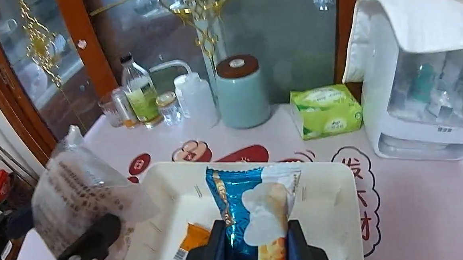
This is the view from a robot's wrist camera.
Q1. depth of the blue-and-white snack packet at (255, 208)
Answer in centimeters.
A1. The camera is 11.1cm from the blue-and-white snack packet at (255, 208).

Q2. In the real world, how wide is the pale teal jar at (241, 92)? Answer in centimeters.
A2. About 10.3cm, judging by the image.

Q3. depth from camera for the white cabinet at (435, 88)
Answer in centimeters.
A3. 30.9cm from the camera.

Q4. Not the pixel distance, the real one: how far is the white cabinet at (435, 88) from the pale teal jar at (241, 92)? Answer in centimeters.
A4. Roughly 36.0cm.

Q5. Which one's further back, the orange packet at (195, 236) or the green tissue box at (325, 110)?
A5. The farther one is the green tissue box.

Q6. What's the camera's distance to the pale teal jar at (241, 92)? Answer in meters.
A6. Somewhere near 0.465m.

